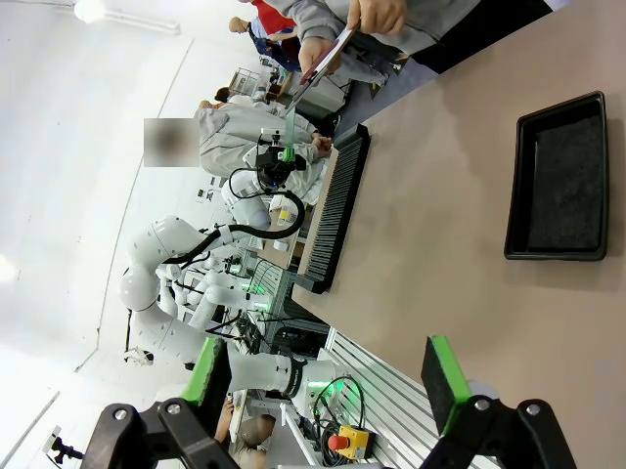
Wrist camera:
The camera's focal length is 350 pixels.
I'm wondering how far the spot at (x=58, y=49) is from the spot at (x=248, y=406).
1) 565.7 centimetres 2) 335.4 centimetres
1

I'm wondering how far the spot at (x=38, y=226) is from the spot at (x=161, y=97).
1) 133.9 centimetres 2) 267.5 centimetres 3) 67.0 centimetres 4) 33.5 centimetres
2

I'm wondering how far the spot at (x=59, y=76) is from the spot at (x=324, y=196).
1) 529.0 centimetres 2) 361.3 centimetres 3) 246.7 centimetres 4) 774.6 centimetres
1

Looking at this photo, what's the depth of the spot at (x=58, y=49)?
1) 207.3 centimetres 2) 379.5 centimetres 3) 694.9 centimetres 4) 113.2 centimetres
2

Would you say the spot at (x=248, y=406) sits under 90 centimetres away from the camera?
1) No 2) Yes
1

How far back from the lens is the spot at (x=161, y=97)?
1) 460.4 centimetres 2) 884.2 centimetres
1

